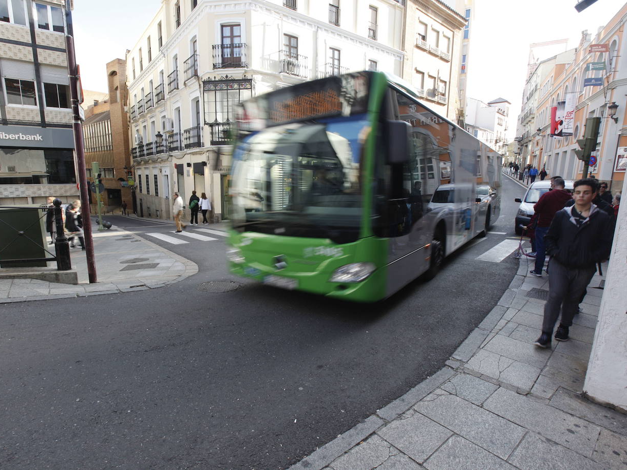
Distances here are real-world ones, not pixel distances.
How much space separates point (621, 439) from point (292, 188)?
3764mm

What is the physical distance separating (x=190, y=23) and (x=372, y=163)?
2027cm

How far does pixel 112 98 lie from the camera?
3445cm

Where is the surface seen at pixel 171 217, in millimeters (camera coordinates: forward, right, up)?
(24223, -11002, 1327)

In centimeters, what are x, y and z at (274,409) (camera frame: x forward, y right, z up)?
(260, -32, -142)

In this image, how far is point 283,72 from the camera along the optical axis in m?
17.5

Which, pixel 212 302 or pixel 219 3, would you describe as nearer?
pixel 212 302

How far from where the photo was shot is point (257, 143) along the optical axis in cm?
475

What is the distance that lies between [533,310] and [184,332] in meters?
4.69

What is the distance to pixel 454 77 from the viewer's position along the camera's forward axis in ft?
94.4

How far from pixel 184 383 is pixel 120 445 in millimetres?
724

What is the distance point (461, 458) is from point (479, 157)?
8321mm

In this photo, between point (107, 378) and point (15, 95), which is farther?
point (15, 95)

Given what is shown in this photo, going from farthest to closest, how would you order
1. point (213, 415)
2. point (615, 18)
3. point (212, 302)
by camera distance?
1. point (615, 18)
2. point (212, 302)
3. point (213, 415)

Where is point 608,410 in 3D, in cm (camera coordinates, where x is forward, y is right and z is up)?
(261, 230, -137)

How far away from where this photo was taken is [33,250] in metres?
5.83

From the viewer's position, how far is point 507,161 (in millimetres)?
79289

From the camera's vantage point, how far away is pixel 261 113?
15.6ft

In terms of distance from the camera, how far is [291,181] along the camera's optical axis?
4.35 metres

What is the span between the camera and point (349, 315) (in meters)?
4.45

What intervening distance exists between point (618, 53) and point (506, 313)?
77.9 feet

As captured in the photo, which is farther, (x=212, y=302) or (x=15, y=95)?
(x=15, y=95)

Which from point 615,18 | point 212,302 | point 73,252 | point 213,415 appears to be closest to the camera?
point 213,415
